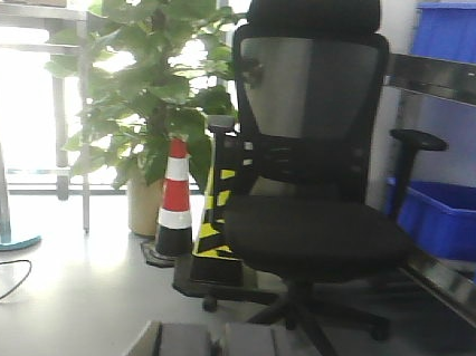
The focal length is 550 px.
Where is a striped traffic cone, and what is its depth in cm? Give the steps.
Pixel: (173, 240)
Opposite edges: (162, 266), (188, 166)
Size in the image = sqrt((188 - 162)^2 + (266 - 166)^2) = 103 px
Actual size: about 41.4 cm
Distance from the camera = focal length * actual size / size in the image = 550 * 41.4 / 103 = 221.1 cm
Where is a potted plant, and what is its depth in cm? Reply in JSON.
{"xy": [151, 99], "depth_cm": 213.8}
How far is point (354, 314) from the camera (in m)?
1.772
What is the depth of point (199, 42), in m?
2.149
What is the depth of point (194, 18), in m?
2.019
